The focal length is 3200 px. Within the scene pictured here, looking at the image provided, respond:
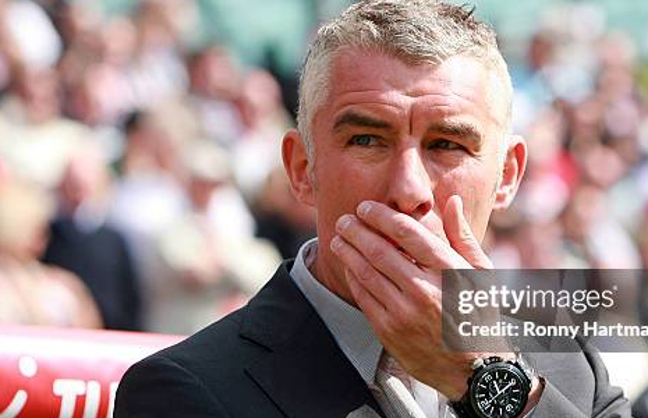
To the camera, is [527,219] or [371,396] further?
[527,219]

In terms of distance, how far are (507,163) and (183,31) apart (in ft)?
41.2

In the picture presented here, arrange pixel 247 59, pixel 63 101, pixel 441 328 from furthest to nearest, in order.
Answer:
pixel 247 59, pixel 63 101, pixel 441 328

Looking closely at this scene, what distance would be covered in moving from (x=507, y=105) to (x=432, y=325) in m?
0.89

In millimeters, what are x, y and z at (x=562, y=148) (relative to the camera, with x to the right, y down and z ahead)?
(1511, -384, 20265)

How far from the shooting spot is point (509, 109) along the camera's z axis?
5821 mm

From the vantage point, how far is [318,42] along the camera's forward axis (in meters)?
5.72

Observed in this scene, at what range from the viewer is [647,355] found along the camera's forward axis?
1459 centimetres

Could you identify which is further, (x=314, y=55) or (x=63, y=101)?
(x=63, y=101)

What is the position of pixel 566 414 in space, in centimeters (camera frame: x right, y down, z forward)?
(39, 33, 508)

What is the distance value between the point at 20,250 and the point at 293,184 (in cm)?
686

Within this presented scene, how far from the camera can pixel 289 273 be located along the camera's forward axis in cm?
578

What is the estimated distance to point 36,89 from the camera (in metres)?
15.1

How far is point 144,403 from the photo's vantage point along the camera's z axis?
5159mm

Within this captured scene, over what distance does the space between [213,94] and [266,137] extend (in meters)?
0.39

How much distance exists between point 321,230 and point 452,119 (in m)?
0.34

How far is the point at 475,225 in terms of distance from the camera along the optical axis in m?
5.55

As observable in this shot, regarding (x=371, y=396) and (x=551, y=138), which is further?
(x=551, y=138)

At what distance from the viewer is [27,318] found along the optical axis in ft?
40.0

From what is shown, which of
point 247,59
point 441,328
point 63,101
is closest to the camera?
point 441,328

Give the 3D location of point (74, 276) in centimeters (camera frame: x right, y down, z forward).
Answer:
(-106, 29, 1366)

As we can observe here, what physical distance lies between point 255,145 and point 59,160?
3.02 meters

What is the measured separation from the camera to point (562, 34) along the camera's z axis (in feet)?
74.7
